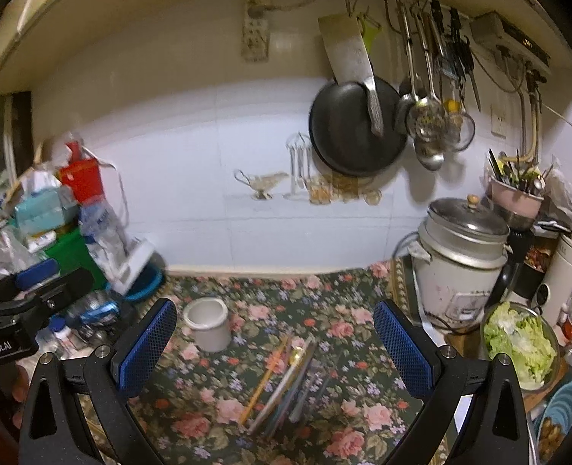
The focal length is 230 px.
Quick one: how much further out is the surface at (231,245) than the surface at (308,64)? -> ~0.209 m.
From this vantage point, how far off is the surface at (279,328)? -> ~0.524 m.
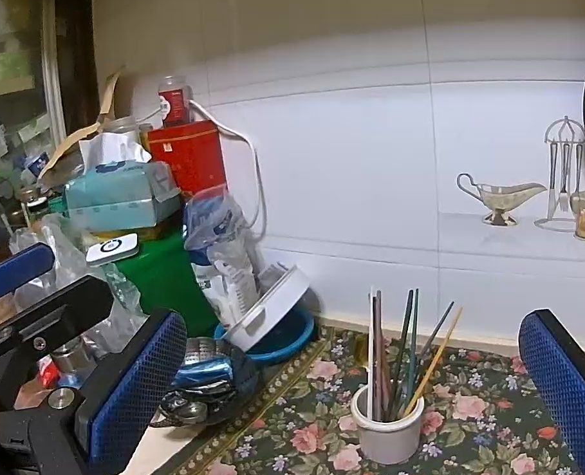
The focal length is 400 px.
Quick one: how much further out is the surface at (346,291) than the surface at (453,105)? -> ~0.235 m.
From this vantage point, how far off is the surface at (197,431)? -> ~0.580 m.
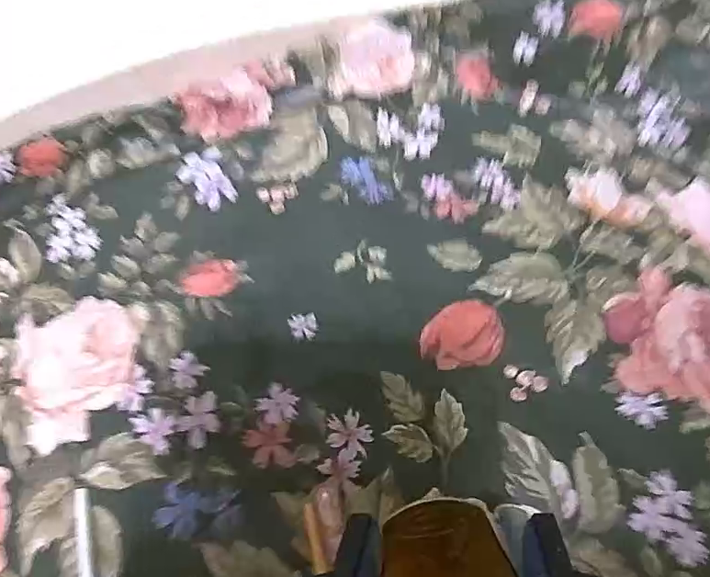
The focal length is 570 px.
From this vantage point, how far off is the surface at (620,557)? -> ~0.127 m.
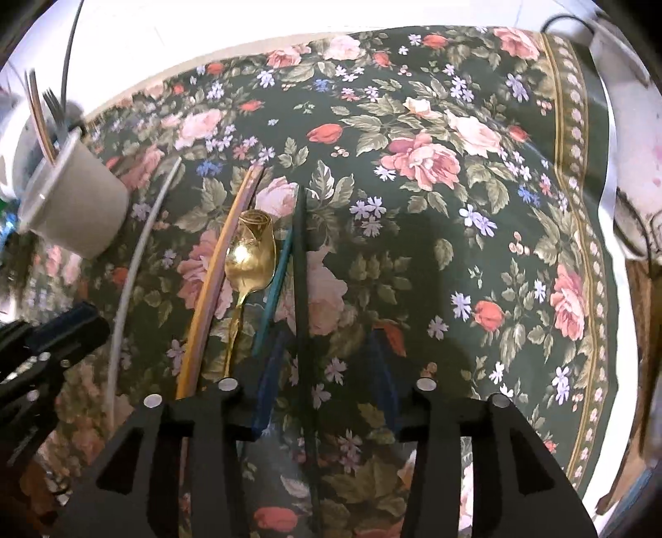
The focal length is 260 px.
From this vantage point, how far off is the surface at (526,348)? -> ~0.118 m.
